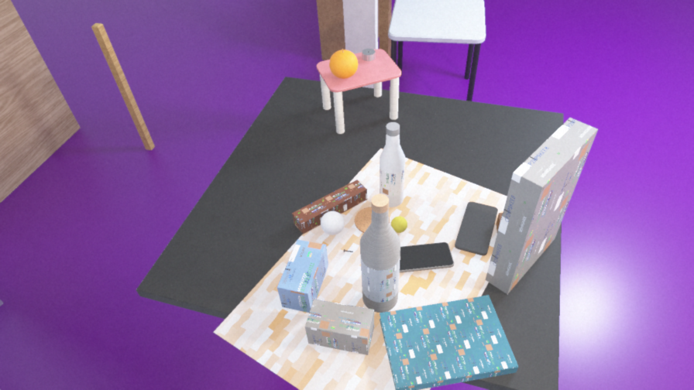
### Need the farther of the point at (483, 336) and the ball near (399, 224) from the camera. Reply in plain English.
I'd go with the ball near (399, 224).

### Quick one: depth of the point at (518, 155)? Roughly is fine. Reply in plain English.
1.4m.

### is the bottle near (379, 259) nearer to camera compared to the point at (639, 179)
yes

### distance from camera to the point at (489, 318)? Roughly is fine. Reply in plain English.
I'd estimate 1.0m.

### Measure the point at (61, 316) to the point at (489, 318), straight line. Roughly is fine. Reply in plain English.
Looks like 1.6m.

